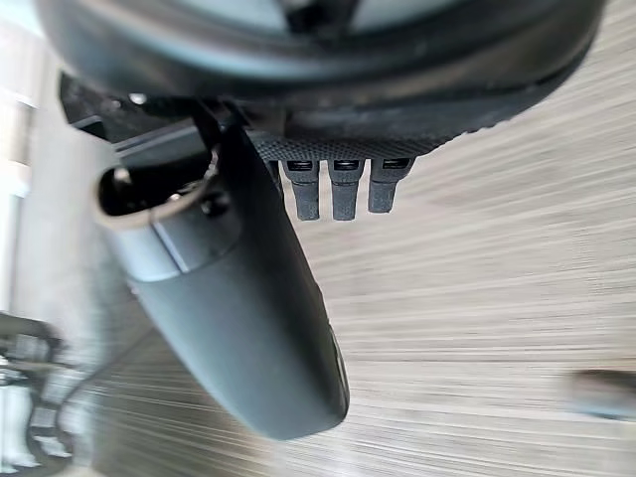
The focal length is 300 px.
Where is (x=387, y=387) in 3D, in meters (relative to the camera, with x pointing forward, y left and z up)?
(0.643, -0.142, -0.311)

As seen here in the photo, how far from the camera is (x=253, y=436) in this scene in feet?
2.730

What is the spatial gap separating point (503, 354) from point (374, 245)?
32.5 centimetres

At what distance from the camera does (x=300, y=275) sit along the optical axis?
58mm

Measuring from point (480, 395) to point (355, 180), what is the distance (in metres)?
0.578

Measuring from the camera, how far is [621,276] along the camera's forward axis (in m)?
0.452

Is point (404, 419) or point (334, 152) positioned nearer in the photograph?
point (334, 152)

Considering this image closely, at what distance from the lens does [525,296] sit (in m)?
0.523

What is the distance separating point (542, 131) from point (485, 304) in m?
0.331

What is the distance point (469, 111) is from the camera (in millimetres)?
53

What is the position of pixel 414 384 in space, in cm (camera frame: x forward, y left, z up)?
(61.2, -19.2, -29.0)

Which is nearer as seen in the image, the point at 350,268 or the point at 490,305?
the point at 490,305

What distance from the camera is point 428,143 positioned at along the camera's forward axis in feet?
0.289

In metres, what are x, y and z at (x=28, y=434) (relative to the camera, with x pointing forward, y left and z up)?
(0.724, 0.727, -0.480)

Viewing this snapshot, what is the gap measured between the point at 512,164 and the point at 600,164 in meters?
0.128

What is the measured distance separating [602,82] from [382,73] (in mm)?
698

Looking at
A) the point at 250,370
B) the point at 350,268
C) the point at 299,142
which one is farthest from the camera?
the point at 350,268

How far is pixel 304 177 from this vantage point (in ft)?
0.431

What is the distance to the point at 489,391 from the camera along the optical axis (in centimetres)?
53.7

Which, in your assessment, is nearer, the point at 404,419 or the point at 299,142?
the point at 299,142

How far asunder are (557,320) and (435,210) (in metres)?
0.284

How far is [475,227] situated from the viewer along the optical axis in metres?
0.582

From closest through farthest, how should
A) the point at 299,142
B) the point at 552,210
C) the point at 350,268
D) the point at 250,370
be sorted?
the point at 250,370
the point at 299,142
the point at 552,210
the point at 350,268
